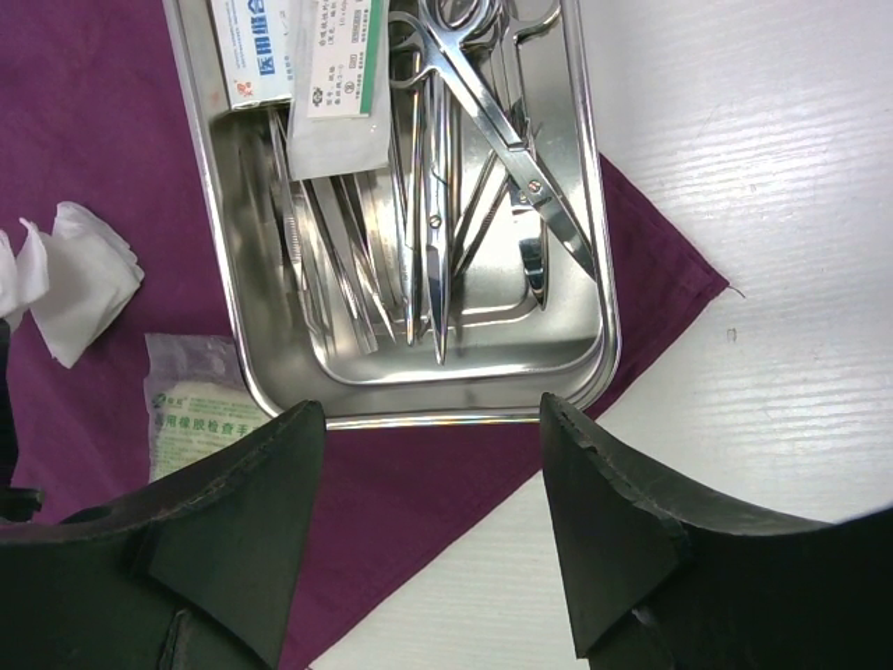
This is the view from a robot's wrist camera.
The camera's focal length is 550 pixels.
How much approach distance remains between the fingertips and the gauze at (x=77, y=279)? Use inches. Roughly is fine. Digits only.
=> 6
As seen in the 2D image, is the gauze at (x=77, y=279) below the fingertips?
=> no
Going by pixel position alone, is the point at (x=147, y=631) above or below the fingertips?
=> below
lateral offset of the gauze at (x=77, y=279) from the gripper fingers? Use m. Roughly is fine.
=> left: 0.20
